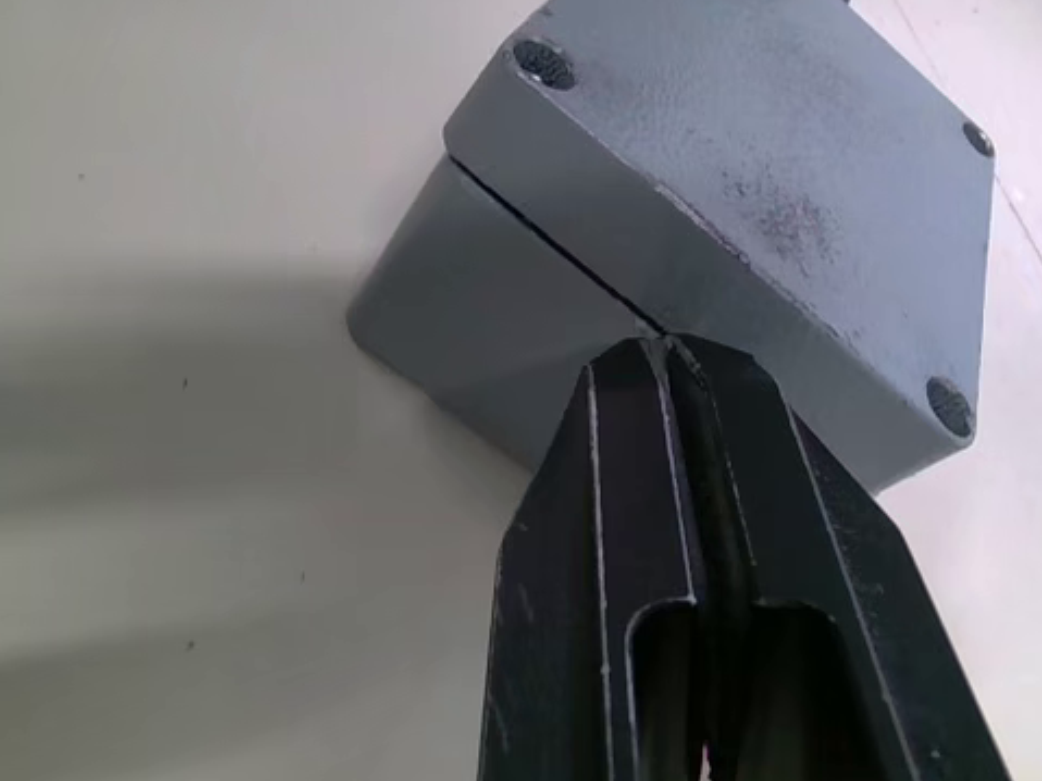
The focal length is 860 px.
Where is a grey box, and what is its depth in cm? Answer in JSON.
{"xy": [475, 320], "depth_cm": 11.8}
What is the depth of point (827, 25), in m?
0.143
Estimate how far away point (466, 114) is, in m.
0.098
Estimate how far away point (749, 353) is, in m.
0.099
